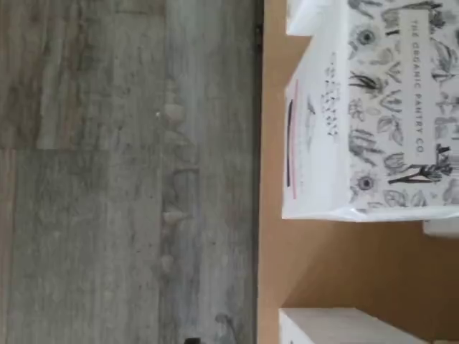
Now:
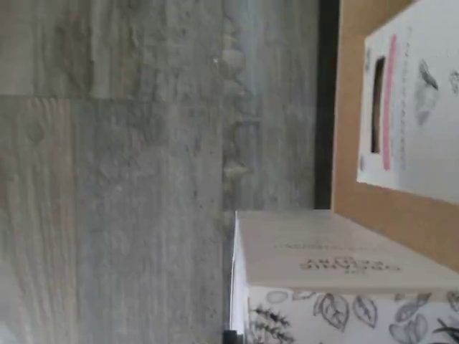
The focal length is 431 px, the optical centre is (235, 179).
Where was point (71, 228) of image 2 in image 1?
[6, 273]
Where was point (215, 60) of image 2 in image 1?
[157, 114]
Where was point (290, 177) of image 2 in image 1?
[228, 223]
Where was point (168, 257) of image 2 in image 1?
[103, 304]
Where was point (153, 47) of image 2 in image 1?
[98, 102]
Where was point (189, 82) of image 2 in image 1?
[131, 133]
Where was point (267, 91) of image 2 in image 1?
[205, 141]
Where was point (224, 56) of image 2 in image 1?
[166, 110]
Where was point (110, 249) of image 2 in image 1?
[44, 295]
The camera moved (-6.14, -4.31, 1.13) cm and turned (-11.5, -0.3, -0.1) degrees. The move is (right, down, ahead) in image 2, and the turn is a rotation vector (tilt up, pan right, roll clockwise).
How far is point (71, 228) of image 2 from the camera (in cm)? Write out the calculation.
In image 1: (6, 273)
Lens distortion: small
Corrected for the turn = (6, 273) rotated by (11.5, 0.3, 0.1) degrees = (14, 185)
Disparity in x = 14 - 71 = -57 px
Pixels from centre = 14 - 235 = -221 px
Depth = (focal length * move right - pixels from centre * move ahead) / disparity = (431 * (-6.14) - (-221) * 1.13) / (-57) = (-2646.34 - (-249.73)) / (-57) = -2396.61 / (-57) = 42.0 cm
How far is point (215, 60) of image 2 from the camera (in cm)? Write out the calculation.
In image 1: (157, 114)
Lens distortion: small
Corrected for the turn = (157, 114) rotated by (11.5, 0.3, 0.1) degrees = (155, 21)
Disparity in x = 155 - 215 = -60 px
Pixels from centre = 155 - 235 = -80 px
Depth = (focal length * move right - pixels from centre * move ahead) / disparity = (431 * (-6.14) - (-80) * 1.13) / (-60) = (-2646.34 - (-90.4)) / (-60) = -2555.94 / (-60) = 42.6 cm
